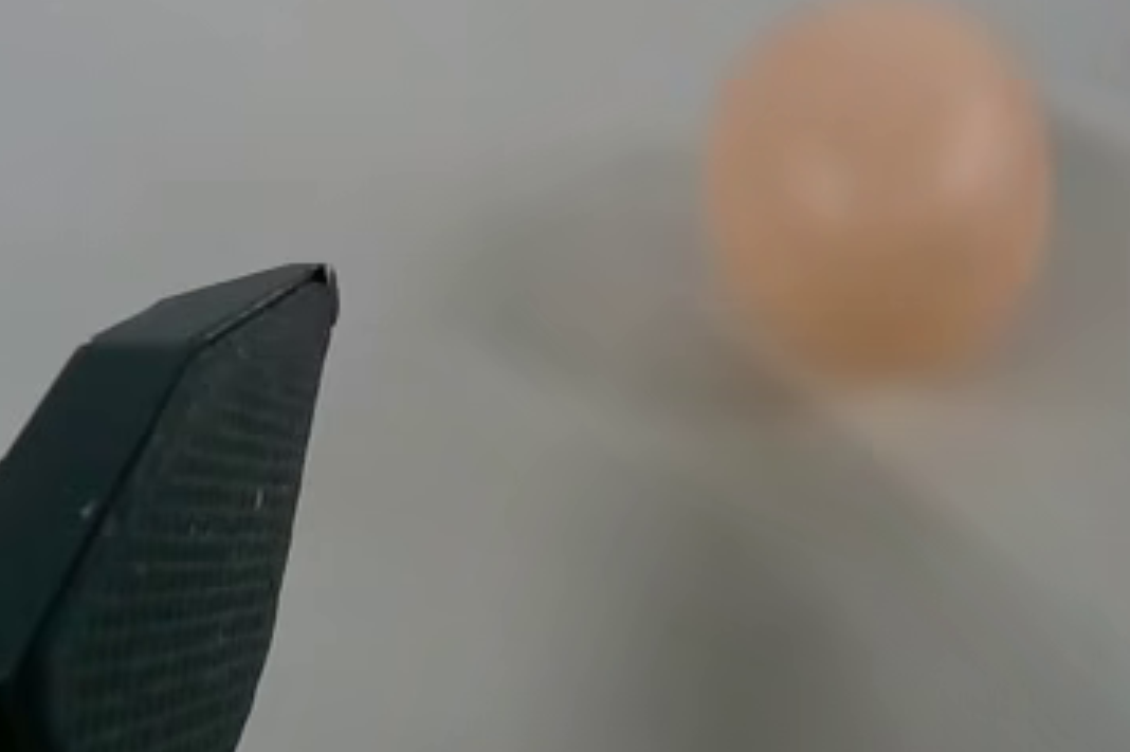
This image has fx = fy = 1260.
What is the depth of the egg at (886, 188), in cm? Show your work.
Physical size ~ 4.2 cm
Edges: (706, 188), (1052, 188)
Size in pixels = 1052 - 706 = 346 px
Depth = focal length * physical size / size in pixels = 1260 * 4.2 / 346 = 15.3 cm
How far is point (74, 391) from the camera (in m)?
0.071
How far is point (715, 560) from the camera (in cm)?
13.8
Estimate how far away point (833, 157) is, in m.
0.142
